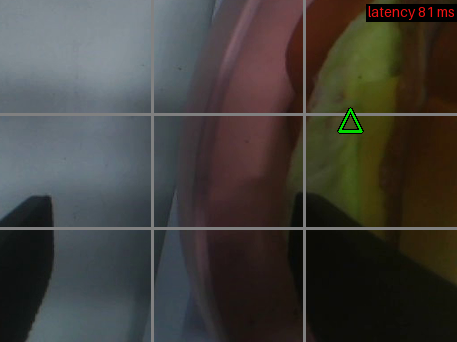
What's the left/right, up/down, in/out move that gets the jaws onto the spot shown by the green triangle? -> Right 0.051 metres, up 0.024 metres and forward 0.016 metres.
